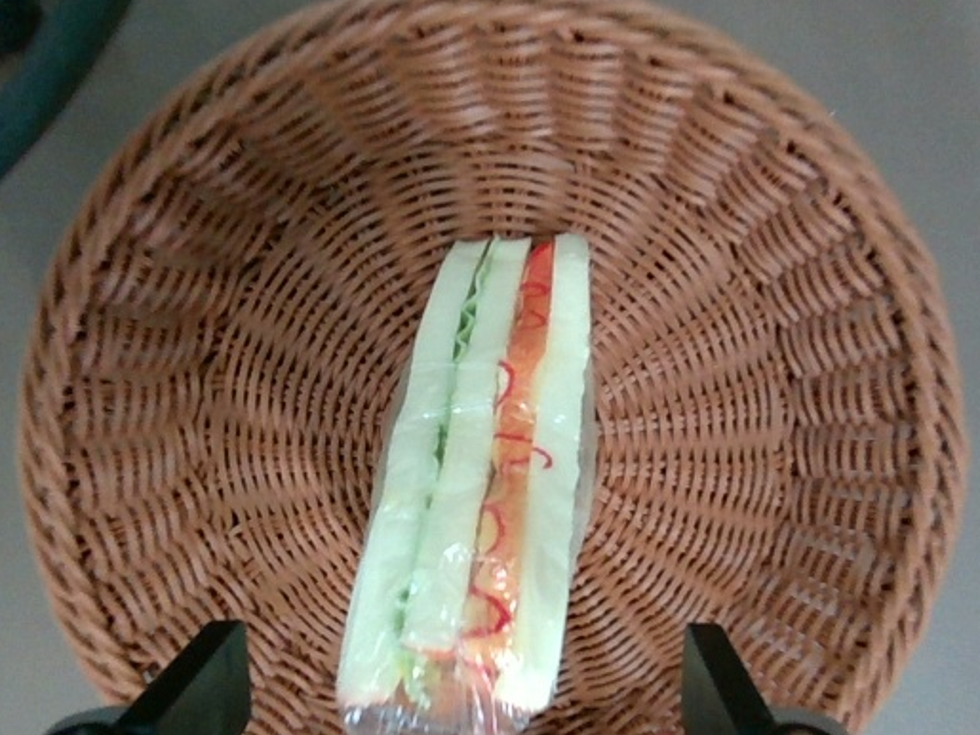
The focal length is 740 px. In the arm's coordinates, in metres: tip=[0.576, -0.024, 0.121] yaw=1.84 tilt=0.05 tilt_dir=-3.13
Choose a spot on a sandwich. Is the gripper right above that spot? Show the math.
Sandwich: pixel (484, 482)
Where the gripper would land: (471, 632)
Offset right in the image: about 0.003 m
Offset up in the image: about 0.028 m
Image right, in the arm's axes = (cos(yaw), sin(yaw)) = (cos(1.84), sin(1.84)) = (-0.266, 0.964)
Image up, in the arm's axes = (-sin(yaw), cos(yaw)) = (-0.964, -0.266)
Move = offset right * image right + offset up * image up = 0.003 * (-0.266, 0.964) + 0.028 * (-0.964, -0.266) = (-0.028, -0.005) m
Target = tip + move = (0.576, -0.024) + (-0.028, -0.005) = (0.548, -0.029) m
Length of the move = sqrt((-0.028)^2 + (-0.005)^2) = 0.028 m
Lined up (within 0.02 m)? 0.028 >= 0.02, so no
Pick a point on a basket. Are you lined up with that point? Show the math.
Basket: pixel (198, 368)
Where the gripper would land: (471, 632)
Offset right in the image: about -0.103 m
Offset up in the image: about 0.052 m
Image right, in the arm's axes = (cos(yaw), sin(yaw)) = (cos(1.84), sin(1.84)) = (-0.266, 0.964)
Image up, in the arm's axes = (-sin(yaw), cos(yaw)) = (-0.964, -0.266)
Move = offset right * image right + offset up * image up = -0.103 * (-0.266, 0.964) + 0.052 * (-0.964, -0.266) = (-0.023, -0.113) m
Target = tip + move = (0.576, -0.024) + (-0.023, -0.113) = (0.553, -0.137) m
Length of the move = sqrt((-0.023)^2 + (-0.113)^2) = 0.115 m
Lined up (within 0.02 m)? 0.115 >= 0.02, so no
